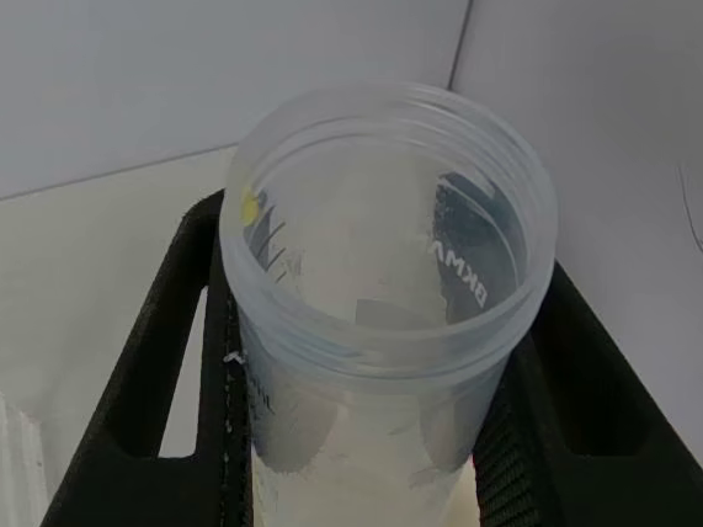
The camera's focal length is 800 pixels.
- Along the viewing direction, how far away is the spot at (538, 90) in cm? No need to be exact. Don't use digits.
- twenty-eight centimetres
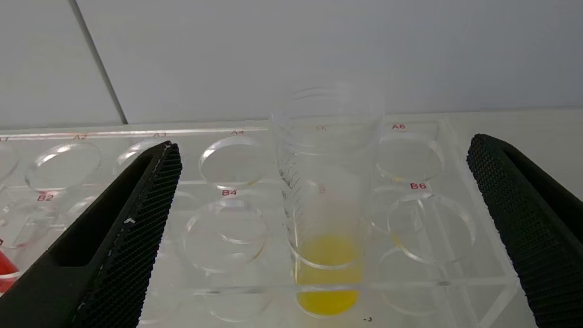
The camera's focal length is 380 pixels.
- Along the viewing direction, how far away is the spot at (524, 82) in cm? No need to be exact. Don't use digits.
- twenty-eight centimetres
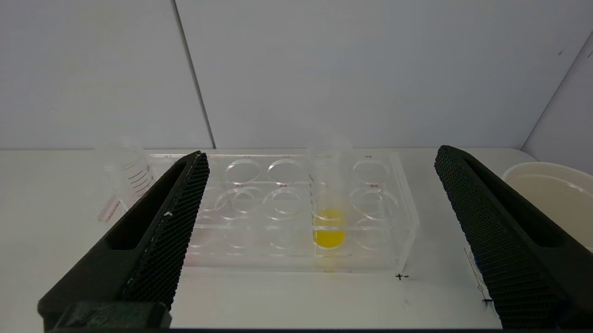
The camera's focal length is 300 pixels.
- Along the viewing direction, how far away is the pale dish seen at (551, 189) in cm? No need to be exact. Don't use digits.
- twenty-two centimetres
